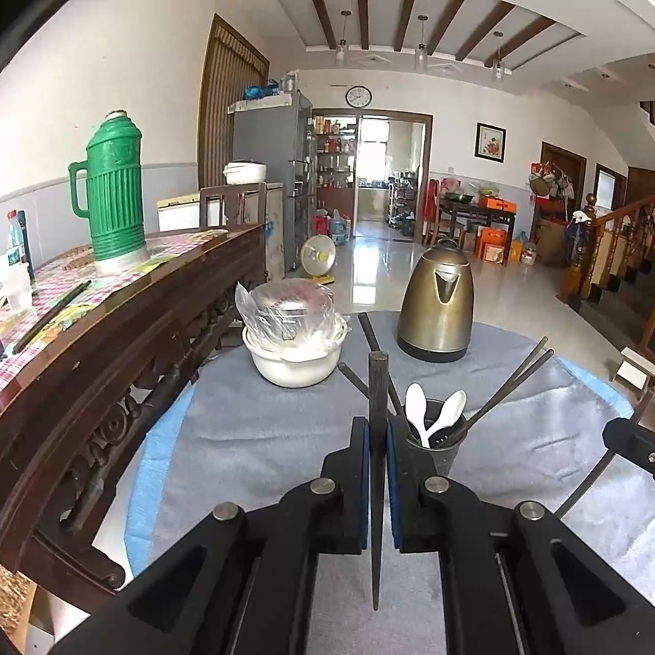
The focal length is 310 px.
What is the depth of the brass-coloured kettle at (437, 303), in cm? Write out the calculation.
Real size ≈ 24.2 cm
Edge pixels: (429, 361), (447, 240)
Apparent size = √((447 − 429)² + (361 − 240)²) = 122 px
Depth = focal length × real size / apparent size = 310 × 24.2 / 122 = 61.5 cm
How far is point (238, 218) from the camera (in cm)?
138.3
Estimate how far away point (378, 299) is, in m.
2.474
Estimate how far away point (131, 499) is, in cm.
27.3
